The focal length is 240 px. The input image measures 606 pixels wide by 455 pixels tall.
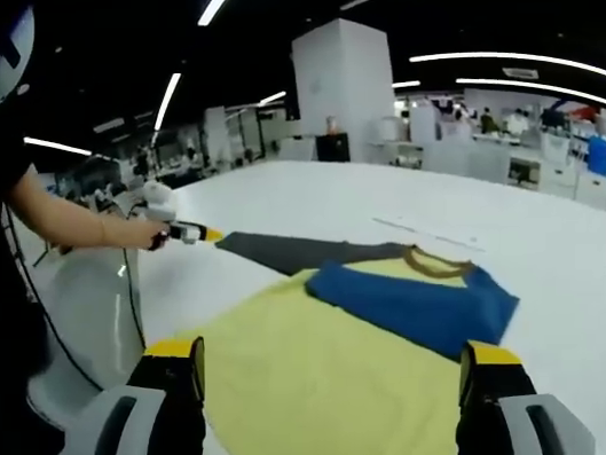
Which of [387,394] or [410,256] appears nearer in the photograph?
[387,394]

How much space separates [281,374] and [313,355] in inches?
1.76

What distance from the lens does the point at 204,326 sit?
0.328m

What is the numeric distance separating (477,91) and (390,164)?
15.472 feet

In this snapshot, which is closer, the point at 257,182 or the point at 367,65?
the point at 257,182

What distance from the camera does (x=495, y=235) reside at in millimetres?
415

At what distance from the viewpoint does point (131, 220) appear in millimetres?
382

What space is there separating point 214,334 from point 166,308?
13.9cm

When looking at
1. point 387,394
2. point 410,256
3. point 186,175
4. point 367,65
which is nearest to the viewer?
point 387,394

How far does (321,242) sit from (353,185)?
0.480 meters

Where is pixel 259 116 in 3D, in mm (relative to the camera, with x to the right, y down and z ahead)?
(-1133, -2760, 5568)

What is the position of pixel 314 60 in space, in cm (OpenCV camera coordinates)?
(9.7, -229.9, 277.2)

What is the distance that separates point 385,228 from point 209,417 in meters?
0.503

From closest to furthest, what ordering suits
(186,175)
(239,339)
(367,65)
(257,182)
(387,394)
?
(387,394) → (239,339) → (257,182) → (367,65) → (186,175)

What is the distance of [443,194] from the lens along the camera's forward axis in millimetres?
701

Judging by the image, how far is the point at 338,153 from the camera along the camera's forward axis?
2.885m

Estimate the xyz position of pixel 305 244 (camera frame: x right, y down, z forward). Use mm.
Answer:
(5, 37, 525)

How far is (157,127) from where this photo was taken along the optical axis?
4.468m

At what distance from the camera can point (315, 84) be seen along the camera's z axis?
2934 mm

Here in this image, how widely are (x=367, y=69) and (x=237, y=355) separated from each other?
3.439 meters

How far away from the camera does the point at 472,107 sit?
4.799 meters

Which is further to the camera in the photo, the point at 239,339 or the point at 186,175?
the point at 186,175

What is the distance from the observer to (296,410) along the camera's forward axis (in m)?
0.193
